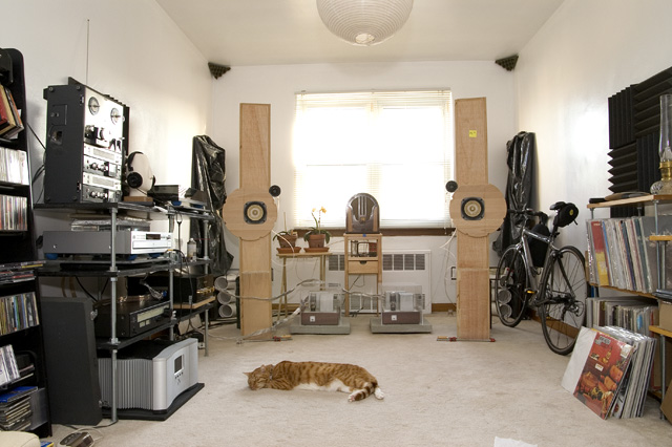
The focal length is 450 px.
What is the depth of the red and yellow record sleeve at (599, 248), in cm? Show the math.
Edge pixels: (594, 219), (601, 286)
Physical size ≈ 40.1 cm
Size in pixels = √((601 - 594)² + (286 - 219)²) = 67 px
Depth = focal length · physical size / size in pixels = 450 · 40.1 / 67 = 269.3 cm
